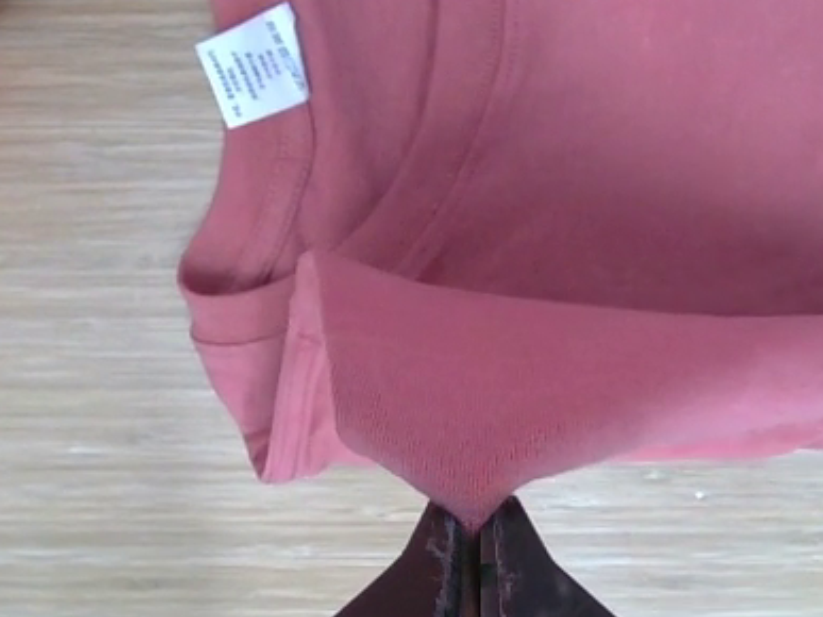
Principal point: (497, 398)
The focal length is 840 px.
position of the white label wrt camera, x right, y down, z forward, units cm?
(-7.4, -10.1, 25.1)
